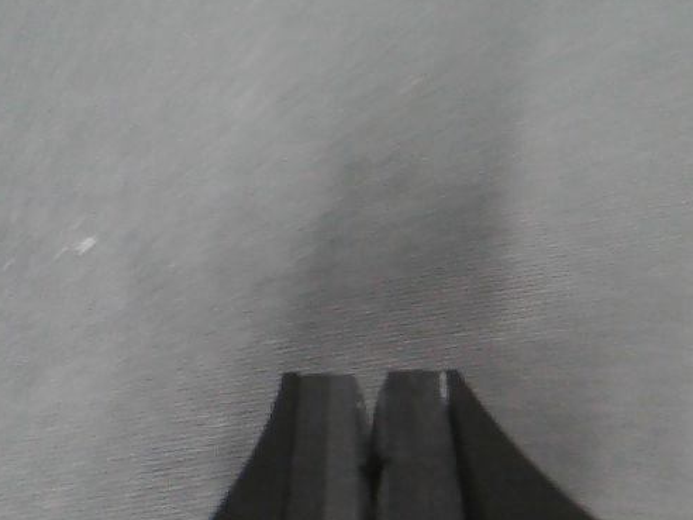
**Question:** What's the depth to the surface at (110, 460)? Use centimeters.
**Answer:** 21.1 cm.

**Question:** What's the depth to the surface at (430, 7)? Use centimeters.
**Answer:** 24.2 cm.

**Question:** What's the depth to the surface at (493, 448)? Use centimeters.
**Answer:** 9.0 cm.

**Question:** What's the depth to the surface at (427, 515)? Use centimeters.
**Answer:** 8.3 cm.

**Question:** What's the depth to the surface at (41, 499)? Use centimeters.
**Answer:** 21.0 cm.

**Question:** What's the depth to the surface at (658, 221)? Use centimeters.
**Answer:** 21.6 cm.

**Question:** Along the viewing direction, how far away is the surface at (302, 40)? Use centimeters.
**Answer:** Approximately 23.9 cm.

